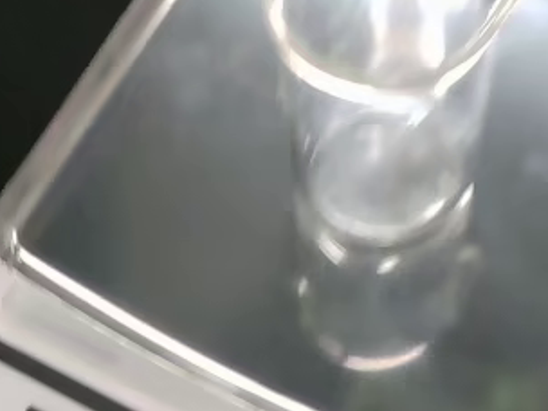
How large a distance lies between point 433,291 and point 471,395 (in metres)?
0.030

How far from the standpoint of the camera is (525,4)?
1.053 feet

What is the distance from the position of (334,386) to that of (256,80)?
93 millimetres

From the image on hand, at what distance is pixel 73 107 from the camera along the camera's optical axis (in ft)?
1.032

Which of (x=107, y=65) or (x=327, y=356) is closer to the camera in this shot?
(x=327, y=356)

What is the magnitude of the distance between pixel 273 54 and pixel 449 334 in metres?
0.097

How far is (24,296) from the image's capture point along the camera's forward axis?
31.5 centimetres

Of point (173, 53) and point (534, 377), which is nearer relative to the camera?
point (534, 377)

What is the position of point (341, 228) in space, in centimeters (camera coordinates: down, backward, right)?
(0.6, -29.5, 1.8)

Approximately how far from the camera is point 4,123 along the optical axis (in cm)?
40.7

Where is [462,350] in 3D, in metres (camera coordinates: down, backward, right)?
(0.037, -0.278, 0.048)

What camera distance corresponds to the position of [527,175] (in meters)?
0.298

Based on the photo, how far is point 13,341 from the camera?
31.5cm

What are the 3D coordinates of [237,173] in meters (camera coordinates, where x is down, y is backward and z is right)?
(-0.009, -0.305, -0.010)

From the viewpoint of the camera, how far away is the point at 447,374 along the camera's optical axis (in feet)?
0.906

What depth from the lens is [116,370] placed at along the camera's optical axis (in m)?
0.306

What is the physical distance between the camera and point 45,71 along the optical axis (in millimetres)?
416

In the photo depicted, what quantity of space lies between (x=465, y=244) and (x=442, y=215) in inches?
0.40

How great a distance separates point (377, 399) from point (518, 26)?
4.64 inches

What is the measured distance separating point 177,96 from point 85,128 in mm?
27
